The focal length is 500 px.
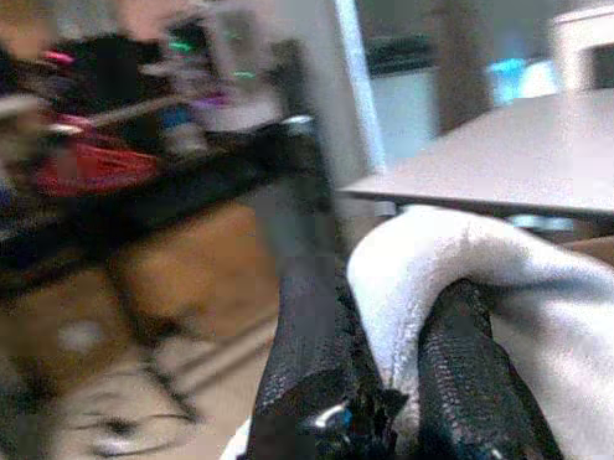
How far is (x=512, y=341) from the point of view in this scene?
0.294 ft

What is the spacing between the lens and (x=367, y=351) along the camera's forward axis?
64mm

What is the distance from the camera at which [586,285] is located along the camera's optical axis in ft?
0.279

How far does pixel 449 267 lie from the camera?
73 millimetres

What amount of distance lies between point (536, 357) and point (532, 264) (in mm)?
17

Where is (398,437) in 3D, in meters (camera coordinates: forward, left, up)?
(0.063, -0.012, -0.026)

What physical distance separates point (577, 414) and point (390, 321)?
40 millimetres

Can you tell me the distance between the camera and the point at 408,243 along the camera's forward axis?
0.074 m

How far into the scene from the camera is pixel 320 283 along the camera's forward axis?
0.074 metres

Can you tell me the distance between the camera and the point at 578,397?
8.0cm

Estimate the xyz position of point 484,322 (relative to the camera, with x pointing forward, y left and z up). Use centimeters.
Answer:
(6.9, -2.5, -1.3)

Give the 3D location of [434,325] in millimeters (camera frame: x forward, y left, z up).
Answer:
(68, -18, -13)

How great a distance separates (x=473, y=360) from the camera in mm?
61

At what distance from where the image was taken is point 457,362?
6.2 cm

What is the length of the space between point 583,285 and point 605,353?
0.012 metres
